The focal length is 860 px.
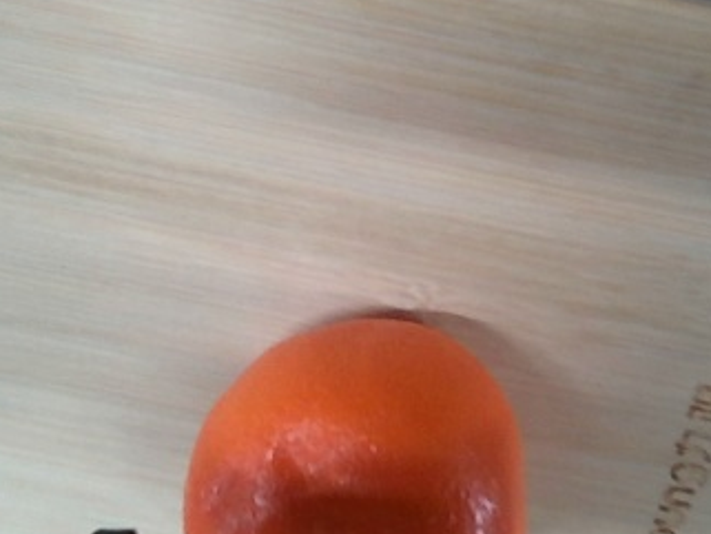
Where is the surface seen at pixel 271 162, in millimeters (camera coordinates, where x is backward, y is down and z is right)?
(-197, -24, -18)

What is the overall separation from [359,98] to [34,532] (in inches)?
6.18

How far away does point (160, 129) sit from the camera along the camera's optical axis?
0.651 ft

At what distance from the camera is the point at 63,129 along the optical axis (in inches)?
7.97

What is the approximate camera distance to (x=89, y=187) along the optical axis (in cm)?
20.7

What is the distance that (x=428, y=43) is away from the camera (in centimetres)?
18.1

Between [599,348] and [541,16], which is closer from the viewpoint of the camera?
[541,16]

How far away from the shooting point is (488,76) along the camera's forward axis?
7.13 inches

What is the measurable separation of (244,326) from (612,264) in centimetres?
9.0

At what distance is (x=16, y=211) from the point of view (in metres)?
0.212

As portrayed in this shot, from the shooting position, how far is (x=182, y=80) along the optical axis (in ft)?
0.634

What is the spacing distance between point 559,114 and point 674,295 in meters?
0.051

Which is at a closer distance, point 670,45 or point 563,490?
point 670,45

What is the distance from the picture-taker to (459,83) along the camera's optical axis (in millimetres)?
183

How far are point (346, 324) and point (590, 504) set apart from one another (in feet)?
0.271

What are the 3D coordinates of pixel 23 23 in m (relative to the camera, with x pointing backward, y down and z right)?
(-0.194, -0.053, -0.072)

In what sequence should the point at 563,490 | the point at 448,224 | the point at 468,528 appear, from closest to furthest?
the point at 468,528 → the point at 448,224 → the point at 563,490

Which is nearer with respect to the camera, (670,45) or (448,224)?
(670,45)

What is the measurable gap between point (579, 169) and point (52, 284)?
13.0 centimetres

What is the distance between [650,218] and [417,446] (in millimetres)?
73

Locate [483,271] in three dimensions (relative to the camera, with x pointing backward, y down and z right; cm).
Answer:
(-19.9, 0.1, 3.0)

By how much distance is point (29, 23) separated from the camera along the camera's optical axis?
19.4 centimetres

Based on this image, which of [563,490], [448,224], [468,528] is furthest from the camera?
[563,490]
